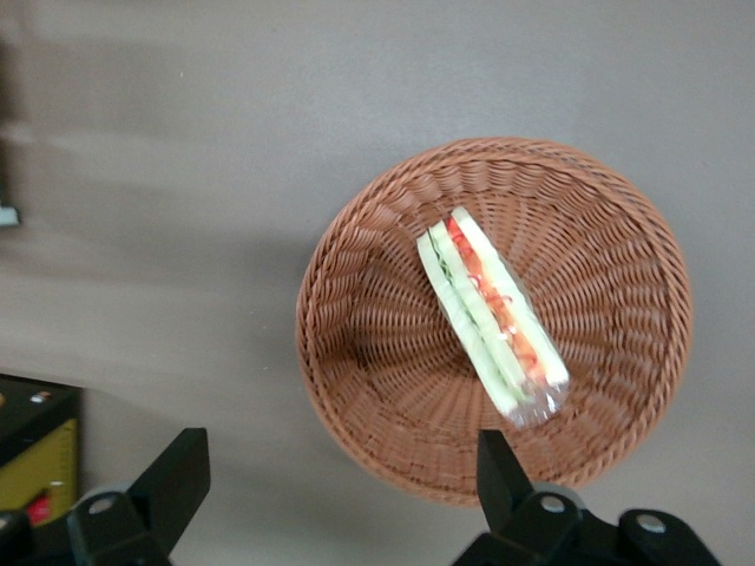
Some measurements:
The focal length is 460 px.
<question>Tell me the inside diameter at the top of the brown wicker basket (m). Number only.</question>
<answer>0.27</answer>
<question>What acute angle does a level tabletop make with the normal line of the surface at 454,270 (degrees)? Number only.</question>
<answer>40</answer>
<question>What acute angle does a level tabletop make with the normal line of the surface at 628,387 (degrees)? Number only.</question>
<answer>26</answer>
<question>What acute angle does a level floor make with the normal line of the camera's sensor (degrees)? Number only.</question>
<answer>78</answer>
